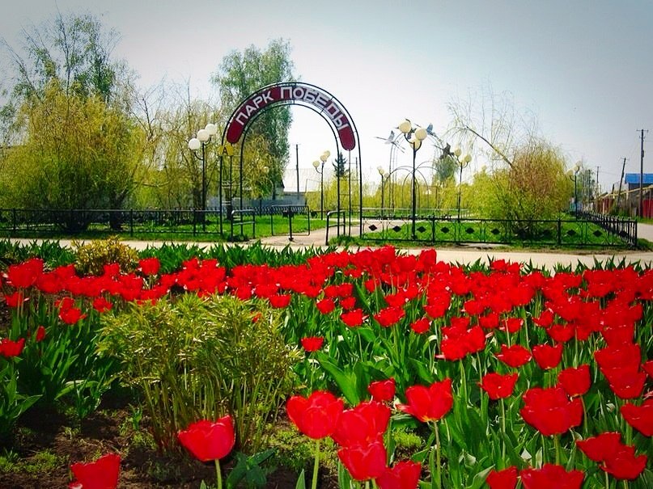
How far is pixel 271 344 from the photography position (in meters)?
2.65

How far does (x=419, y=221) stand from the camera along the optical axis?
29.2 metres

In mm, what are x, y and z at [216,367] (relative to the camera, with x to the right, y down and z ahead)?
(-434, 485, 2598)

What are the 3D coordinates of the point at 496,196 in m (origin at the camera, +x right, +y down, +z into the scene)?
(4.31, -1.23, 16.73)

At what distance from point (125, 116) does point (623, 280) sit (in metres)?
22.6

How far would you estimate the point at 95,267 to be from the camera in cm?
714

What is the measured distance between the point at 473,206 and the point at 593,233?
130 inches

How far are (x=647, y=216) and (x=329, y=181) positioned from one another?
20.5 metres

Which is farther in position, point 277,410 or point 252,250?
point 252,250

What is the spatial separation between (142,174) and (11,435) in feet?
73.5

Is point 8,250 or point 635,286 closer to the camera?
point 635,286

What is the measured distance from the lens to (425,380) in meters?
2.96

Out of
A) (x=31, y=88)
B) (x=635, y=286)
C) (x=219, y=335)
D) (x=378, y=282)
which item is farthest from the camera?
(x=31, y=88)

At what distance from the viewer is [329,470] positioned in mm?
2625

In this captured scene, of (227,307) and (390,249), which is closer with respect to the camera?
(227,307)

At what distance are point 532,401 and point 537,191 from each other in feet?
51.1

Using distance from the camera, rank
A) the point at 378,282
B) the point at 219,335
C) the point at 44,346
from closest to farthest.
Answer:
the point at 219,335 < the point at 44,346 < the point at 378,282

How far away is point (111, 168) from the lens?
21234 millimetres

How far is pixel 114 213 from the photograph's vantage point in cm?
2112

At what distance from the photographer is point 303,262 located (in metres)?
6.69

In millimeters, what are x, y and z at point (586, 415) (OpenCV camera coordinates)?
(899, 594, 2281)

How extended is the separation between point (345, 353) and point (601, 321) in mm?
1271

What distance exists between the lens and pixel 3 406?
2.55 meters
